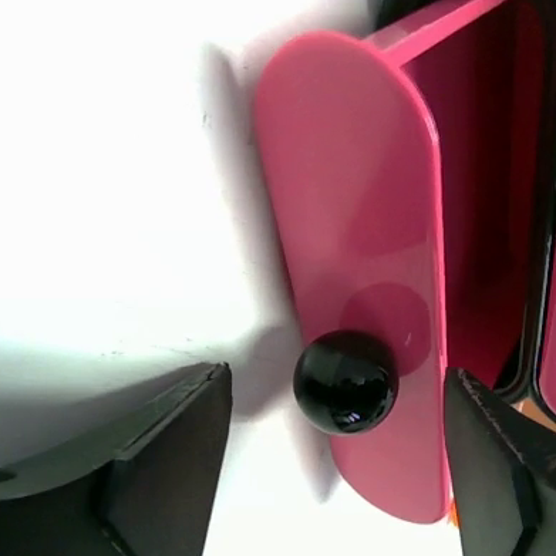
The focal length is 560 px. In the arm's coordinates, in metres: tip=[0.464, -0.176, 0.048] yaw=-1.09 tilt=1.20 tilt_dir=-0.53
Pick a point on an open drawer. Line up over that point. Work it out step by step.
Open drawer: at (353, 241)
Spot straight below the gripper: (334, 378)
Offset right in the image ≈ 0.010 m
Offset up in the image ≈ 0.035 m
Image right, in the arm's axes = (cos(yaw), sin(yaw)) = (cos(-1.09), sin(-1.09)) = (0.462, -0.887)
Image up, in the arm's axes = (-sin(yaw), cos(yaw)) = (0.887, 0.462)
Move = offset right × image right + offset up × image up = 0.010 × (0.462, -0.887) + 0.035 × (0.887, 0.462) = (0.036, 0.007) m
Goal = tip + move = (0.464, -0.176) + (0.036, 0.007) = (0.500, -0.169) m
Distance to move = √(0.036² + 0.007²) = 0.037 m
Lined up already (within 0.02 m)? 0.037 ≥ 0.02, so no
